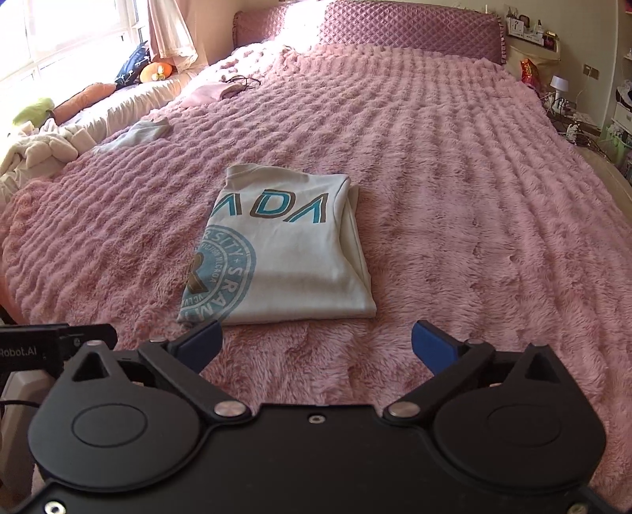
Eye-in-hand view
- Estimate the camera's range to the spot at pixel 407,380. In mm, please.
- approximately 258 mm
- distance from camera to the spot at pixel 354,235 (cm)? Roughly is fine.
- approximately 40 cm
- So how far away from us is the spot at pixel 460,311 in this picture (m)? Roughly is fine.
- approximately 0.31 m
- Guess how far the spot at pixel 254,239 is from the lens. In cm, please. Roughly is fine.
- approximately 41 cm
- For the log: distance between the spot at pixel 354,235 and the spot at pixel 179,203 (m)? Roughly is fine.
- approximately 0.35 m
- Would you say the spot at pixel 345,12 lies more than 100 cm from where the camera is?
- yes
